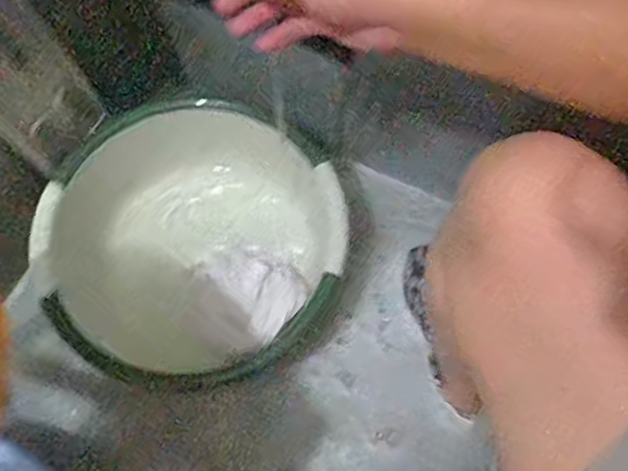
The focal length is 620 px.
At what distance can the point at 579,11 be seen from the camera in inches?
14.01

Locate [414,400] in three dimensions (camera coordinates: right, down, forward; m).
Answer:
(0.125, 0.205, 0.772)

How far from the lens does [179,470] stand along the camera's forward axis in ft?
2.46

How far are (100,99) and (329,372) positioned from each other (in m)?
0.45

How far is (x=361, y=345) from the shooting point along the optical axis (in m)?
0.80

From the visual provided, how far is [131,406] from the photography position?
0.79 meters

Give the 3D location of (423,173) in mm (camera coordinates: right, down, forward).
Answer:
(150, -85, 856)

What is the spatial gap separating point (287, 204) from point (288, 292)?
0.14m

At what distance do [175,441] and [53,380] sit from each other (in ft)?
0.58

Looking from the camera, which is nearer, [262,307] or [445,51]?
[445,51]

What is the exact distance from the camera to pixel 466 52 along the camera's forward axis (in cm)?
39.5

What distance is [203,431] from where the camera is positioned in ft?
2.50

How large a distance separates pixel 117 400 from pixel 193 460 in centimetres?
12.9

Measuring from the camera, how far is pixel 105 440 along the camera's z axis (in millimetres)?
770

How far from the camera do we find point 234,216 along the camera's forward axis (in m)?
0.89

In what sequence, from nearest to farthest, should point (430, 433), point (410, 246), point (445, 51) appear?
point (445, 51) < point (430, 433) < point (410, 246)

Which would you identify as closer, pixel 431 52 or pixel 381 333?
pixel 431 52

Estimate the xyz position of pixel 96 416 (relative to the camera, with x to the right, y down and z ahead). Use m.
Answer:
(-0.272, 0.226, 0.781)

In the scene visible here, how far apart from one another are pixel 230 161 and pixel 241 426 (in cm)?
36.3

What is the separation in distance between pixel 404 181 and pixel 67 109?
1.468ft

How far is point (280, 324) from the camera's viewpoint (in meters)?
0.76

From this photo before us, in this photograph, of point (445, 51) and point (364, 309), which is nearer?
point (445, 51)

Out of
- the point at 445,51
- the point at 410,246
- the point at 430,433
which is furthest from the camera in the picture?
the point at 410,246
